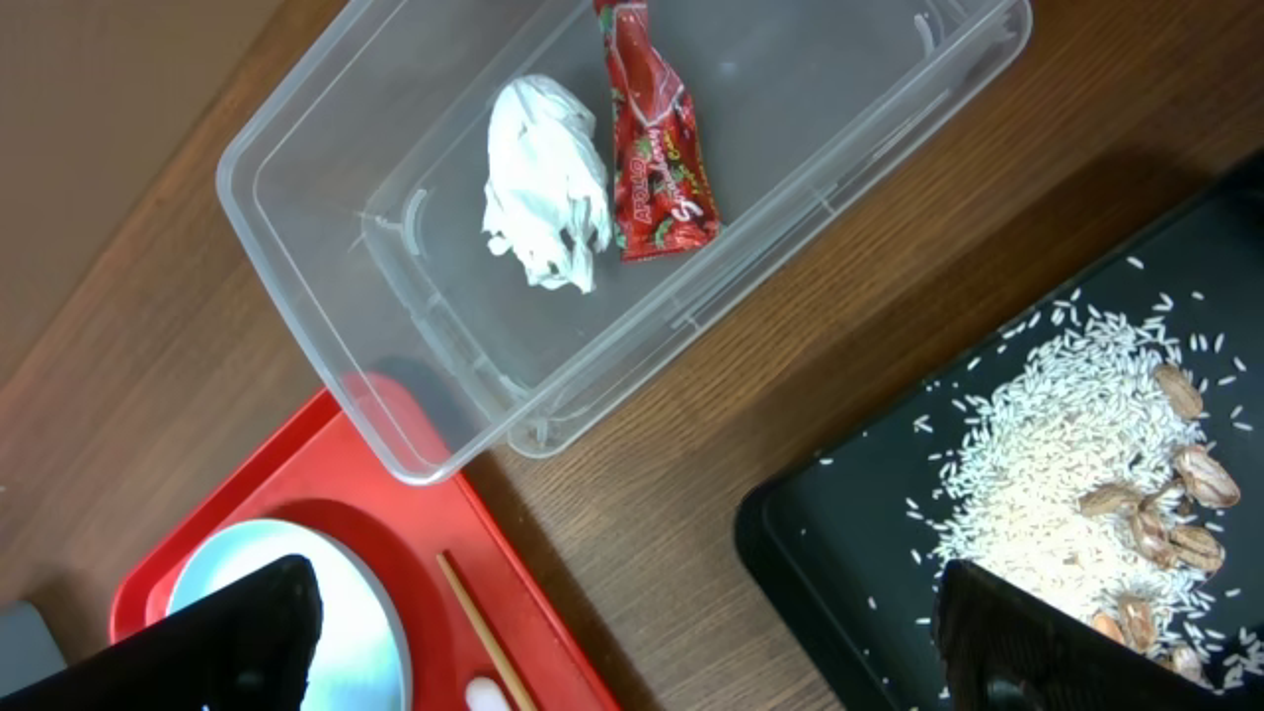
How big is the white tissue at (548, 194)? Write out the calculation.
Actual span ≈ 10.0 cm
Edge pixels: (544, 285), (555, 82)
Span in pixels = √((555 - 544)² + (285 - 82)²) = 203 px
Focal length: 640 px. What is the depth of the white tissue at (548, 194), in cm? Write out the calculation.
Depth = focal length × actual span / span in pixels = 640 × 10.0 / 203 = 31.5 cm
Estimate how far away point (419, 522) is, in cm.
37.2
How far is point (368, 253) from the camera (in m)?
0.367
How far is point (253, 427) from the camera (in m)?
0.414
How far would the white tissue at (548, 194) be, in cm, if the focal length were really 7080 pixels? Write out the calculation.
Depth = focal length × actual span / span in pixels = 7080 × 10.0 / 203 = 348.8 cm
